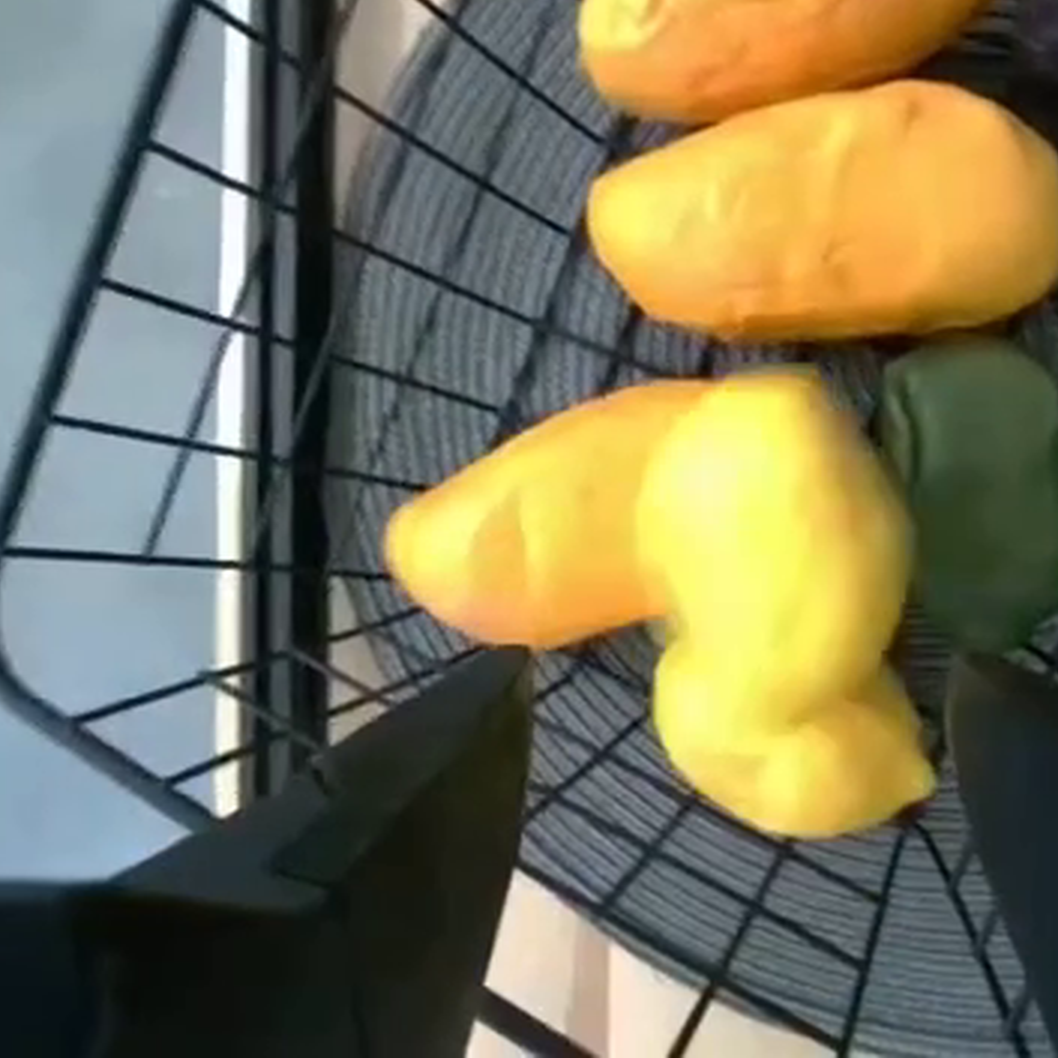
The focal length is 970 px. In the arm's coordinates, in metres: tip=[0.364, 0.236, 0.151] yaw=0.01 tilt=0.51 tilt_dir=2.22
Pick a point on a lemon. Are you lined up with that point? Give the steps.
Lemon: at (774, 591)
Where the gripper would land: (861, 648)
Gap right in the image ~ -0.016 m
Gap up in the image ~ 0.011 m
Image right, in the arm's axes = (cos(yaw), sin(yaw)) = (cos(0.01), sin(0.01)) = (1.000, 0.010)
Image up, in the arm's axes = (-sin(yaw), cos(yaw)) = (-0.010, 1.000)
Move = gap right * image right + gap up * image up = -0.016 * (1.000, 0.010) + 0.011 * (-0.010, 1.000) = (-0.016, 0.011) m
Target = tip + move = (0.364, 0.236) + (-0.016, 0.011) = (0.348, 0.247) m
Distance to move = sqrt((-0.016)**2 + 0.011**2) = 0.019 m
Lined up (within 0.02 m)? 0.019 < 0.02, so yes
